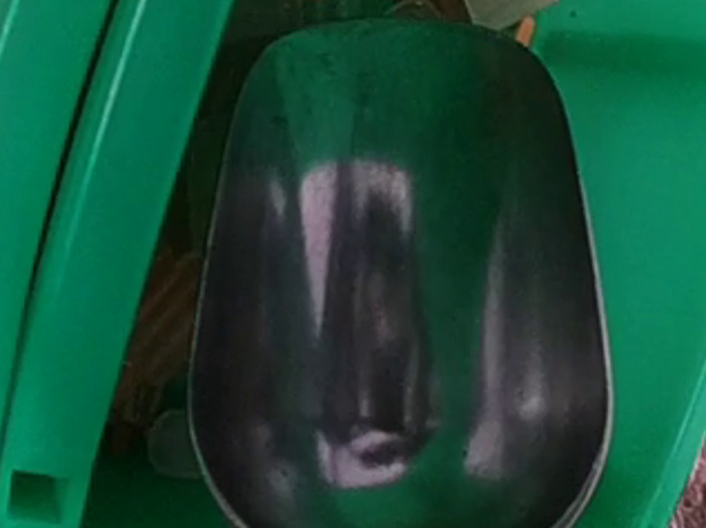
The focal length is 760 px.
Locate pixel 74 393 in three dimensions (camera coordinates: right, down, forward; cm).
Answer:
(-3.1, 1.4, 8.0)

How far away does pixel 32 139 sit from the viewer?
71mm

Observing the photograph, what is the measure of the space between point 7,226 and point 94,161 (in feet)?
0.037

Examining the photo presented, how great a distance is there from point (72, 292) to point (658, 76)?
5.00 inches

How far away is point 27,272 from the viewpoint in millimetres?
74

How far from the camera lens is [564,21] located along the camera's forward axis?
0.175 metres

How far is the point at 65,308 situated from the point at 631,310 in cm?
11.1

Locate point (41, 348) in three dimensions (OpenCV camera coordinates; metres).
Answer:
(-0.033, 0.009, 0.077)

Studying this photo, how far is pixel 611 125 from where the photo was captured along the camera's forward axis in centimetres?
15.9

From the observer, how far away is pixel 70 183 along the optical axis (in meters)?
0.074

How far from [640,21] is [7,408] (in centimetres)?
14.6

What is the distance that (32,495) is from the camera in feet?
0.270

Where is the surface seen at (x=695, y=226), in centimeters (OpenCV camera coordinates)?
(6.6, -0.7, 13.8)

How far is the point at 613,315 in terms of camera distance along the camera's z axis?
15.0 centimetres

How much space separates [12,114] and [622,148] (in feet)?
0.413

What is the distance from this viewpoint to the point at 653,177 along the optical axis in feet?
0.485

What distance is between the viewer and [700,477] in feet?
0.910
